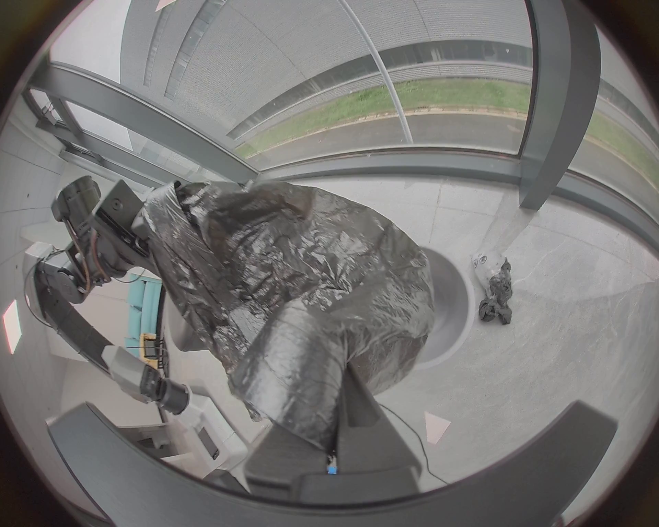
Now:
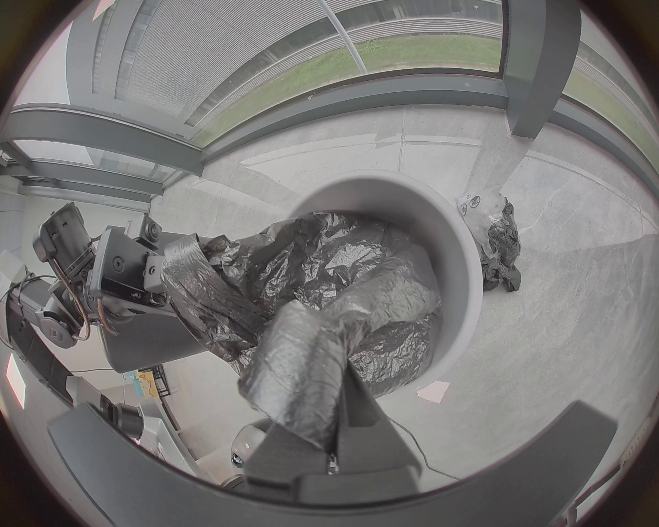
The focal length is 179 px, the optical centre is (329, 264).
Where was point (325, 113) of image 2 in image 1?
[379, 171]
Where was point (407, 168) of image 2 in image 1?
[438, 228]
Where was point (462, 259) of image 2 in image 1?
[465, 296]
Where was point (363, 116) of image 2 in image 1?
[409, 179]
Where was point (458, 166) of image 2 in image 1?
[475, 230]
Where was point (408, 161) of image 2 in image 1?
[439, 223]
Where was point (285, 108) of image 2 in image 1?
[345, 159]
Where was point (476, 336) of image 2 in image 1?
[476, 356]
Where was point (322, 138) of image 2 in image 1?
[374, 191]
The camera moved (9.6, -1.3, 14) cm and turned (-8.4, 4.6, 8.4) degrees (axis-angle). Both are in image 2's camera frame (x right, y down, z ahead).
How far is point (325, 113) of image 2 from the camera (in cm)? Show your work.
Match in image 1: (379, 171)
Lens distortion: too large to triangulate
Estimated depth ≈ 45.0 cm
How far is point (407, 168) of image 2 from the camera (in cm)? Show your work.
Match in image 1: (438, 228)
Lens distortion: too large to triangulate
Estimated depth ≈ 35.7 cm
